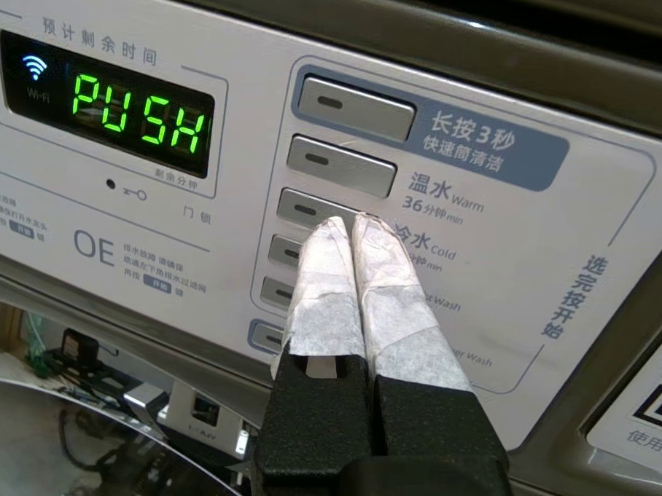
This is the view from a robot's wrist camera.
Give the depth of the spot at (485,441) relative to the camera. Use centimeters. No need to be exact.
About 7 centimeters from the camera.
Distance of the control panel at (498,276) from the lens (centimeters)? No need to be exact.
13 centimeters from the camera.
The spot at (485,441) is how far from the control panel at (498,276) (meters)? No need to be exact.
About 0.06 meters.
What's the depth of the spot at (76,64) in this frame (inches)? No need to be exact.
Roughly 5 inches.
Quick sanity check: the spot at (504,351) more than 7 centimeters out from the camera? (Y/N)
Y.
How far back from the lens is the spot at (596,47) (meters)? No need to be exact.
0.10 meters from the camera.
